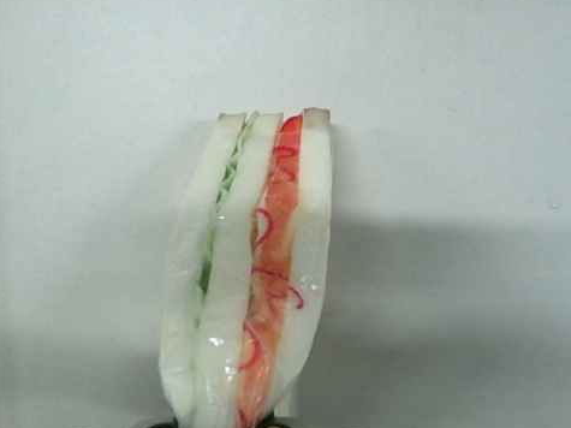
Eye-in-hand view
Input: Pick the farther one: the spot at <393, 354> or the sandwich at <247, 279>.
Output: the spot at <393, 354>
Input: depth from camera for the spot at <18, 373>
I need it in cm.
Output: 22.9 centimeters
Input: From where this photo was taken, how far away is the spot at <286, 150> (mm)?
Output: 172 millimeters
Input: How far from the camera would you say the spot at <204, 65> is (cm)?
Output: 20.8 centimeters
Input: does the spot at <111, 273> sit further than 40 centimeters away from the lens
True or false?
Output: false
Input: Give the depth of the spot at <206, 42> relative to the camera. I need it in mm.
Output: 206 millimeters
